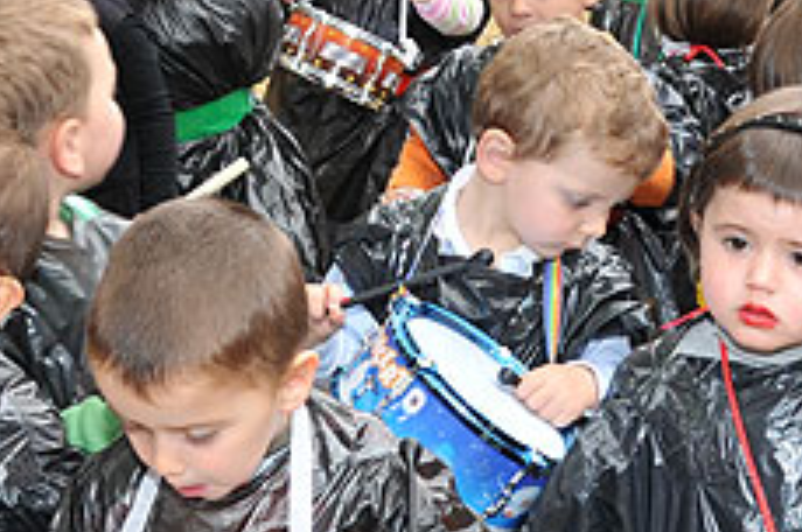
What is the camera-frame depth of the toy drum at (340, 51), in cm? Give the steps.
Edges: (283, 32), (414, 80)
Physical size across the line of sight ~ 34.4 cm
Size in pixels = sqrt((414 - 283)**2 + (80 - 32)**2) = 140 px
Focal length ~ 2120 px
Distance = focal length * physical size / size in pixels = 2120 * 34.4 / 140 = 520.9 cm
